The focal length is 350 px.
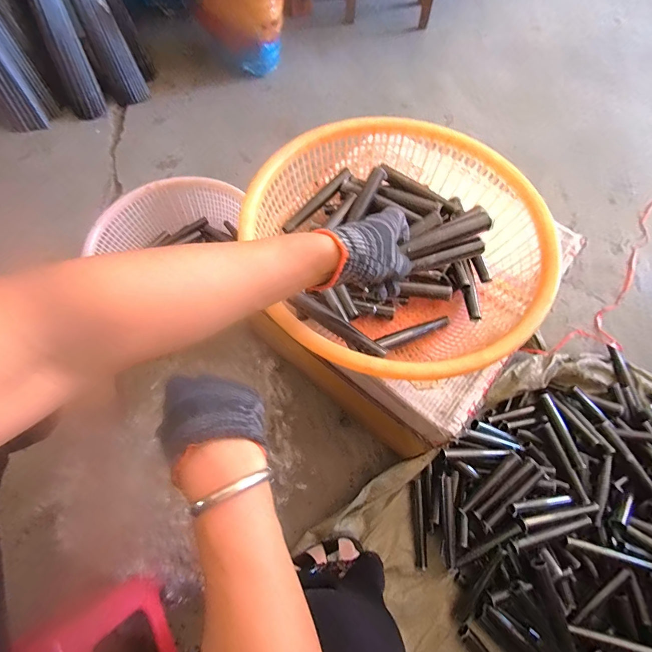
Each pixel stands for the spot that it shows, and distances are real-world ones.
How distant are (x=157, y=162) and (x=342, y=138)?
0.762m

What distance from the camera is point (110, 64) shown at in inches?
43.00

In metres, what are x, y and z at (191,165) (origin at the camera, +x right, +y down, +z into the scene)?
(-0.417, -0.499, 1.071)

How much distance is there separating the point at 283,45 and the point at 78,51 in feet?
2.113

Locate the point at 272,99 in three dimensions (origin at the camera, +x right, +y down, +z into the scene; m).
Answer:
(-0.182, -0.764, 1.167)

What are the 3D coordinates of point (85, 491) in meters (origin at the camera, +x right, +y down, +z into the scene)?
(-0.450, 0.308, 0.645)

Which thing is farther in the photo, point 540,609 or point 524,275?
point 540,609

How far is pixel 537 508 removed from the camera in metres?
0.621

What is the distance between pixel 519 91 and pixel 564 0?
68.3 centimetres

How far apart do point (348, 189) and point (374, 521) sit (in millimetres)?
604

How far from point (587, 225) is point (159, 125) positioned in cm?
132.8

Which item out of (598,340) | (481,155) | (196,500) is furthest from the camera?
(598,340)

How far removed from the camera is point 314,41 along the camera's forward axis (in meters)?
1.253

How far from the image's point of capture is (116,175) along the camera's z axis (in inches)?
40.18

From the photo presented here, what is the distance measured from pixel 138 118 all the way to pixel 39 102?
1.001ft

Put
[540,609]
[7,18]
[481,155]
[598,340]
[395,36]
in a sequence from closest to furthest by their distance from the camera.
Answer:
[481,155] < [540,609] < [598,340] < [7,18] < [395,36]

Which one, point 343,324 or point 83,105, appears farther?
point 83,105

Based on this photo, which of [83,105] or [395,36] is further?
[395,36]

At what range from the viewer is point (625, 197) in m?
1.014

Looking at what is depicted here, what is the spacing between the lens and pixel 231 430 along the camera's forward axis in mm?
258

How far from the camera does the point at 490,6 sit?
1404mm

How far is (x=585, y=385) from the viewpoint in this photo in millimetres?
786

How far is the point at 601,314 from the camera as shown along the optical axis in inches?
34.16
